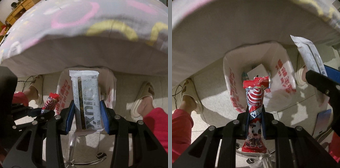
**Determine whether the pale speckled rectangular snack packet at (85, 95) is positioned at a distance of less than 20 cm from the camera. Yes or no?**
yes

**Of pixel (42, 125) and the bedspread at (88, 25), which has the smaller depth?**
pixel (42, 125)

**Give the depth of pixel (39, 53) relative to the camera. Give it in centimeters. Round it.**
~16 cm

